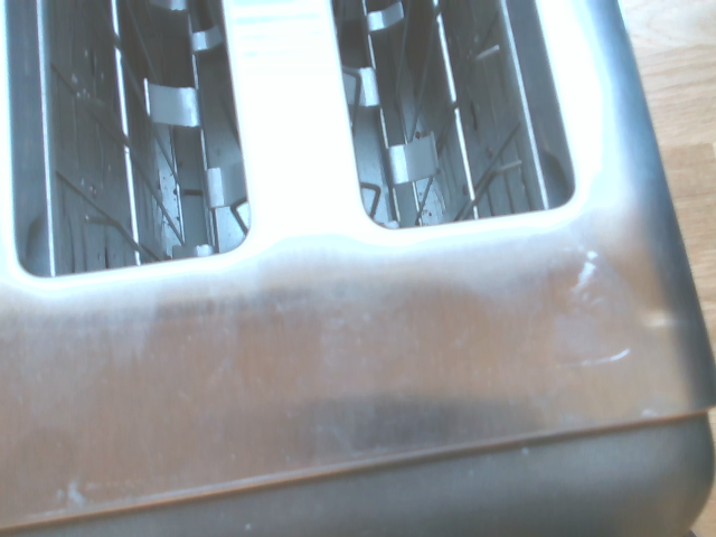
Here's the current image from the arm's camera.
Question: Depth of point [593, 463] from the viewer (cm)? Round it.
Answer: 11

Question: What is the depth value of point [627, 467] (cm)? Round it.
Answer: 11

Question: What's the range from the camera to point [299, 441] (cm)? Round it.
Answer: 11

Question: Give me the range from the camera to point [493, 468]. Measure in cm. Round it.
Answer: 11

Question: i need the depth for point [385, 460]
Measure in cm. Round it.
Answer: 11

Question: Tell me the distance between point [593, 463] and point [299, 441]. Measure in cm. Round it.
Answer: 5

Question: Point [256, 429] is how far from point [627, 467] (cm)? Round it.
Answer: 6

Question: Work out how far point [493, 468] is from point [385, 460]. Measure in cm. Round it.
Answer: 2

